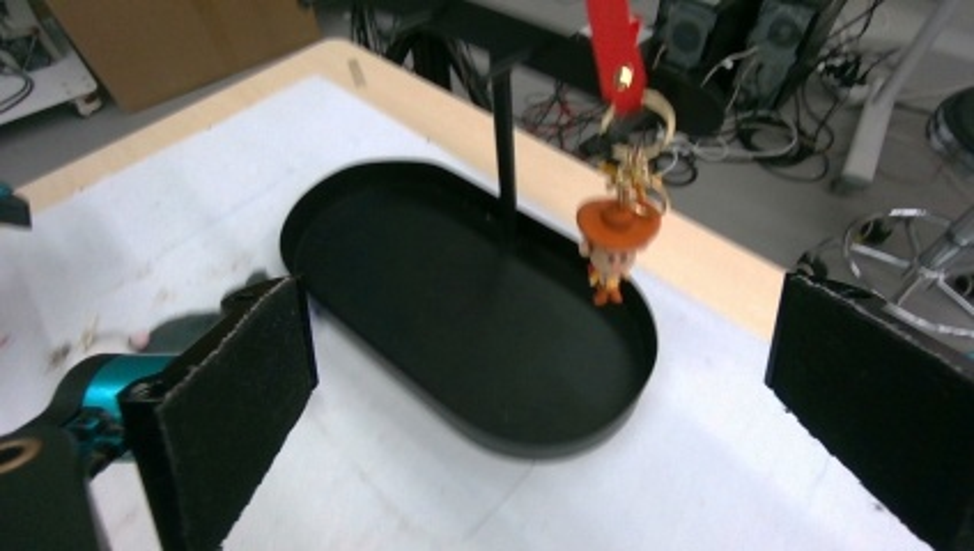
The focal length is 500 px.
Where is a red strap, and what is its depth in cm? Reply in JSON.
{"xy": [612, 35], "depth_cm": 19.4}
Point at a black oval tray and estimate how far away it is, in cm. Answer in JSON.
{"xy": [380, 246], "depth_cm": 40.0}
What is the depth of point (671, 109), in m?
0.200
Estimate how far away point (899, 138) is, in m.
1.390
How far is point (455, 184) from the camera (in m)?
0.414
